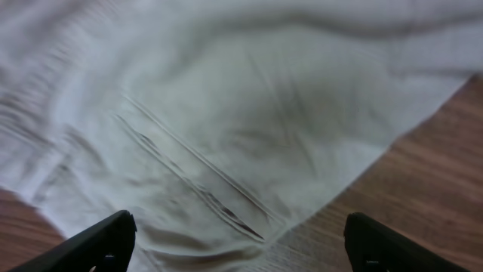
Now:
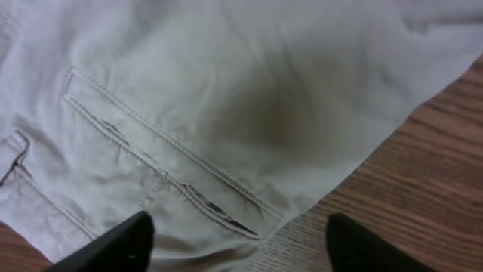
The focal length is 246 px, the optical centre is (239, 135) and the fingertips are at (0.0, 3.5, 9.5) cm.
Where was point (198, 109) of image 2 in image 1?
[222, 129]
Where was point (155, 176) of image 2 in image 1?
[180, 183]
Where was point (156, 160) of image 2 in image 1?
[182, 169]
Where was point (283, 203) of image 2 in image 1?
[286, 212]
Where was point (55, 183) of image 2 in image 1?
[94, 183]
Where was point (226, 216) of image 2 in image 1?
[238, 220]
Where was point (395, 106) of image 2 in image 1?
[379, 134]
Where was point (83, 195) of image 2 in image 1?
[117, 195]
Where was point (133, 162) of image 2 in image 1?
[162, 169]
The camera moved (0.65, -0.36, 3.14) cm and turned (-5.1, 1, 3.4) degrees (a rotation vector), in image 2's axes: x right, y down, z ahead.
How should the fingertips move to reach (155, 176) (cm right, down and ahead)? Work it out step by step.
Same point in image 1: (180, 183)
Lens distortion: small
With the camera's turn undone = (180, 183) rotated by (5.1, -1, -3.4) degrees = (179, 164)
Shift in x = 179 - 155 = 24 px
Pixels from centre = 179 - 239 = -60 px
Depth = (focal length * move right - pixels from centre * move ahead) / shift = (246 * 0.65 - (-60) * 3.14) / 24 = (159.9 - (-188.4)) / 24 = 348.3 / 24 = 14.5 cm
Right of the camera = (x - centre x) * depth / focal length = (155 - 239) * 14.5 / 246 = -5.0 cm
Down from the camera = (y - centre y) * depth / focal length = (176 - 135) * 14.5 / 246 = 2.4 cm
From the fingertips = (right, down, depth) - fingertips = (-5.0, 2.4, 14.5) - (0.0, 3.5, 9.5) = (-5.0, -1.1, 5.0) cm
Between the fingers? no
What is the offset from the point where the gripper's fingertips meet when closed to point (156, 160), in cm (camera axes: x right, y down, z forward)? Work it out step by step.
Same point in image 1: (182, 169)
Lens distortion: small
With the camera's turn undone = (182, 169) rotated by (5.1, -1, -3.4) degrees = (179, 150)
Shift in x = 179 - 156 = 23 px
Pixels from centre = 179 - 239 = -60 px
Depth = (focal length * move right - pixels from centre * move ahead) / shift = (246 * 0.65 - (-60) * 3.14) / 23 = (159.9 - (-188.4)) / 23 = 348.3 / 23 = 15.1 cm
Right of the camera = (x - centre x) * depth / focal length = (156 - 239) * 15.1 / 246 = -5.1 cm
Down from the camera = (y - centre y) * depth / focal length = (160 - 135) * 15.1 / 246 = 1.5 cm
From the fingertips = (right, down, depth) - fingertips = (-5.1, 1.5, 15.1) - (0.0, 3.5, 9.5) = (-5.1, -2.0, 5.6) cm
Between the fingers? no
